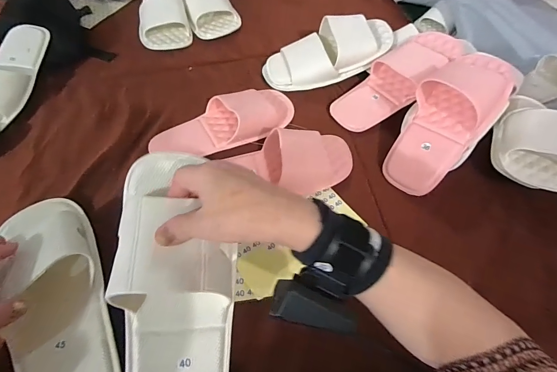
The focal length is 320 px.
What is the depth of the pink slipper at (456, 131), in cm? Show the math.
Edge pixels: (496, 57), (392, 186)
True size across the line of sight ~ 23.2 cm
Size in the image = sqrt((496 - 392)**2 + (186 - 57)**2) = 166 px
Distance from the camera = focal length * true size / size in the image = 320 * 23.2 / 166 = 44.7 cm
